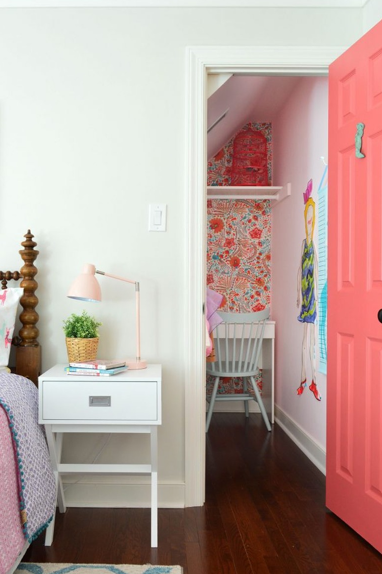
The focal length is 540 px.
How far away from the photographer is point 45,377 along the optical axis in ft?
7.00

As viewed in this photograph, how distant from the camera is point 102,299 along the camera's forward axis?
2537 mm

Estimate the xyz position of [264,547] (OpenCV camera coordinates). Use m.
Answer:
(0.28, 1.00, 2.08)

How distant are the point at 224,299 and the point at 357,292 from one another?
2.65 m

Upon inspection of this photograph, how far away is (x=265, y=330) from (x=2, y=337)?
8.31 ft

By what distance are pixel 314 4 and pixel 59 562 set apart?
8.57 feet

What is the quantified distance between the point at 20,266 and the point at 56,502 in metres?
1.08

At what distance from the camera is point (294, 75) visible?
2603 mm

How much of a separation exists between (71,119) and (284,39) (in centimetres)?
107

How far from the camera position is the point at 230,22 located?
2.53m

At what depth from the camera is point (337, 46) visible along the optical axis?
8.28 feet

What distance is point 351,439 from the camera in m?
2.28

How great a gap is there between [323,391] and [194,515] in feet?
3.79

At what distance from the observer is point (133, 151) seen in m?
2.54

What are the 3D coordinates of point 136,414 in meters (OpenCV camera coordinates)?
(-0.22, 0.50, 2.13)

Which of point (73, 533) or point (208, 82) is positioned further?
point (208, 82)

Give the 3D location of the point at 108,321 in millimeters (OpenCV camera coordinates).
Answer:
(-391, 165, 2541)

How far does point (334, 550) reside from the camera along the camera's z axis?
2.06 m

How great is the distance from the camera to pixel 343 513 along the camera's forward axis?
230cm
